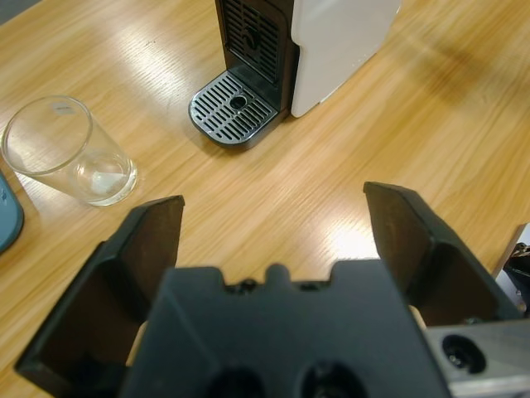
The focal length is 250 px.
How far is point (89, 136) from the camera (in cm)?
18.8
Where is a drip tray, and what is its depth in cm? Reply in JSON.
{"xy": [228, 112], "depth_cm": 27.1}
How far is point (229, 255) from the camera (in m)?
0.250
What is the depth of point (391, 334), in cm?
4.4
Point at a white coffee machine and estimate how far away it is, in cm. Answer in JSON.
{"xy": [291, 50], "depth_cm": 20.6}
